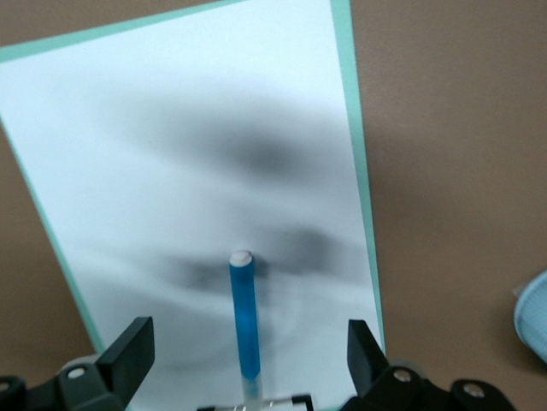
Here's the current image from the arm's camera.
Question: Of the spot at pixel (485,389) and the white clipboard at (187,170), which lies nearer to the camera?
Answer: The spot at pixel (485,389).

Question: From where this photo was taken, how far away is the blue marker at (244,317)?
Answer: Approx. 23.1 cm.

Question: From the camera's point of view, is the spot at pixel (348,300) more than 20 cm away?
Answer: Yes.

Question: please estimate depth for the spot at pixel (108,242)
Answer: Approx. 23.0 cm.

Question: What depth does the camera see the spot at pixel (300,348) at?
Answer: Approx. 25.4 cm.

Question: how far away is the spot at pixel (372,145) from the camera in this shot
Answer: Approx. 21.1 cm.

